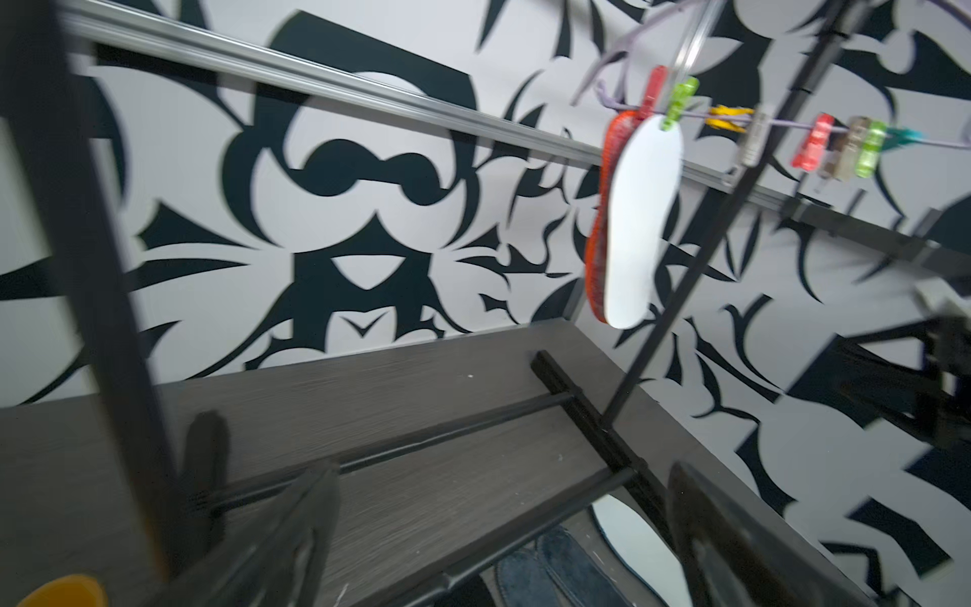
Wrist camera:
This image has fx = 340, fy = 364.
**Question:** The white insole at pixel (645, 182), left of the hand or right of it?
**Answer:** right

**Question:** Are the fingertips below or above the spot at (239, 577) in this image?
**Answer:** above

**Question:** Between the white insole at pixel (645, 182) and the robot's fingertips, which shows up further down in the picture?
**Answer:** the robot's fingertips

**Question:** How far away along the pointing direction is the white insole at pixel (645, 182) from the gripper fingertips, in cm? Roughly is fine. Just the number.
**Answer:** 31

